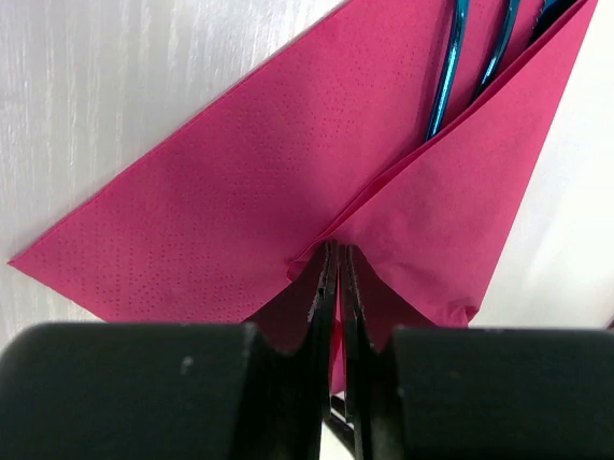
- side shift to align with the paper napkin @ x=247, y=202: Left: 1 inch
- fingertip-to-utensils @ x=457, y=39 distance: 3 inches
